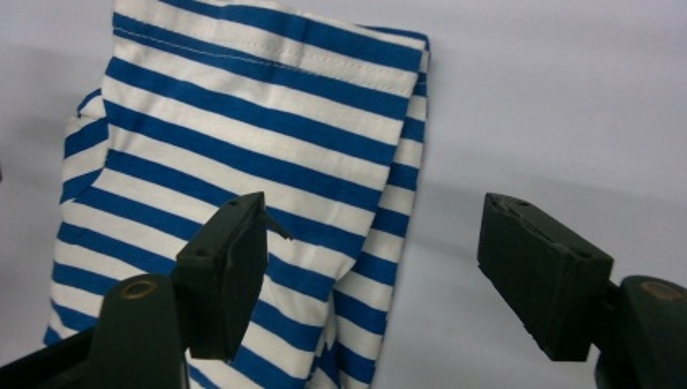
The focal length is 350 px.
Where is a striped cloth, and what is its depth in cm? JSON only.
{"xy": [258, 98], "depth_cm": 13.9}
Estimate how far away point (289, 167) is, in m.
0.14
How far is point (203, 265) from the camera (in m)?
0.06
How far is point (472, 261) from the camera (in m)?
0.14
